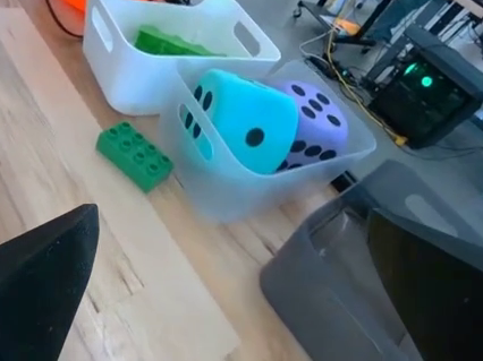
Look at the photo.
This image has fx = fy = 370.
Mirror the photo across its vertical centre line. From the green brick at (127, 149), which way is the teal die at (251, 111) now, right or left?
left
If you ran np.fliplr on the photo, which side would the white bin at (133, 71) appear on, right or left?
right
